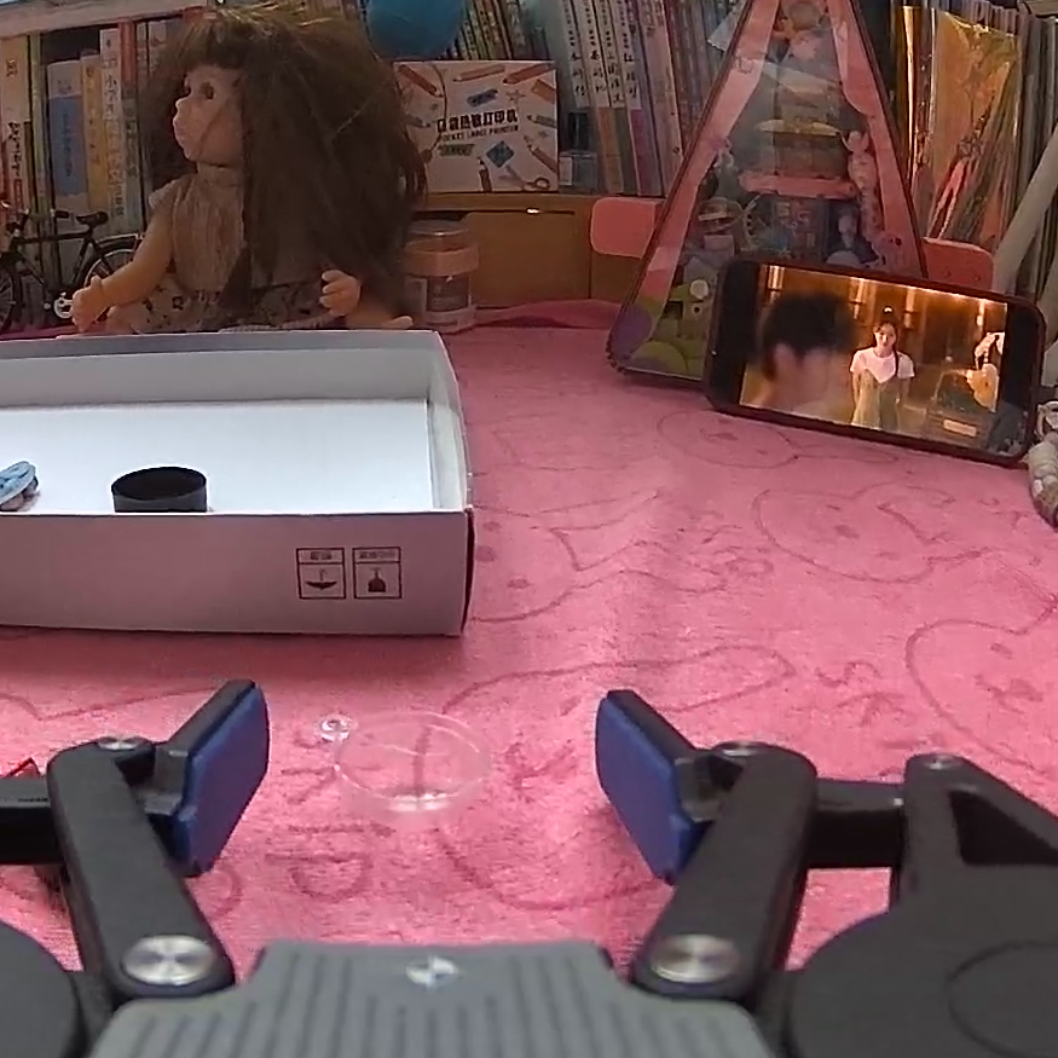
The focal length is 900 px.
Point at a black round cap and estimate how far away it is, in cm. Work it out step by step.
Position in the image: (154, 486)
Opposite edges: (111, 489), (206, 489)
Size in pixels = 206 - 111 = 95 px
Actual size ~ 3.4 cm
Depth = focal length * actual size / size in pixels = 900 * 3.4 / 95 = 32.2 cm
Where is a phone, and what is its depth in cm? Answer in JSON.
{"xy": [872, 356], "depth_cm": 39.1}
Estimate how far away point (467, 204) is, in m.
0.611
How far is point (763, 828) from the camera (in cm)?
7.5
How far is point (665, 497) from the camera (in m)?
0.324
